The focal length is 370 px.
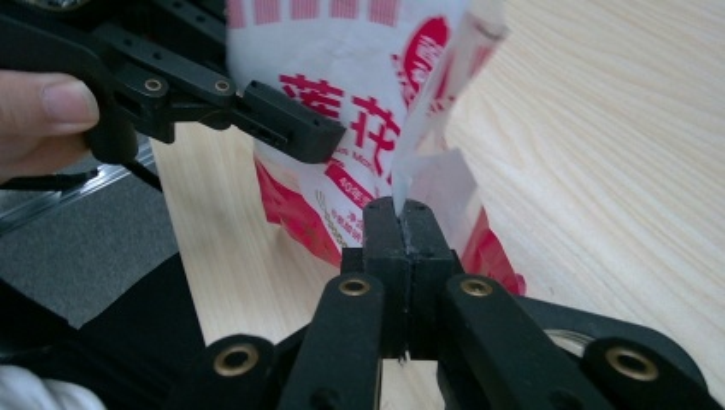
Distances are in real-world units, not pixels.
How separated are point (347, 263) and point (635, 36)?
33.7 centimetres

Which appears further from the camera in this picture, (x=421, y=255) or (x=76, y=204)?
(x=76, y=204)

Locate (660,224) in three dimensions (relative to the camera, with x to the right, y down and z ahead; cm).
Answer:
(17.9, 1.2, 22.0)

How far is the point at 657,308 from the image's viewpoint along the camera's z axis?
0.652 ft

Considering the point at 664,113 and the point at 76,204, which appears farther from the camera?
the point at 76,204

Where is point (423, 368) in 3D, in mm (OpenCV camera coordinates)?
(34, 90, 204)

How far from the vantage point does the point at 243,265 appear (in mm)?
256

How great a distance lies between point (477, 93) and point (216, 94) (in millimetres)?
224

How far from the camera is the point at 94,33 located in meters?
0.125

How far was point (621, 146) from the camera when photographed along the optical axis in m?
0.250

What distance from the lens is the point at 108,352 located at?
0.298 meters

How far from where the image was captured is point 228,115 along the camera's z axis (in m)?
0.142

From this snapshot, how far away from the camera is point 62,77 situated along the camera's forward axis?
0.403ft

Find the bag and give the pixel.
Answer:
[411, 103]

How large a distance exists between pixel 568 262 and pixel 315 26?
0.630 ft

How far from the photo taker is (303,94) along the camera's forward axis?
144mm

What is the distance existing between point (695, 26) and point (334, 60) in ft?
1.074

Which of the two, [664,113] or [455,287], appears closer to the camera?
[455,287]
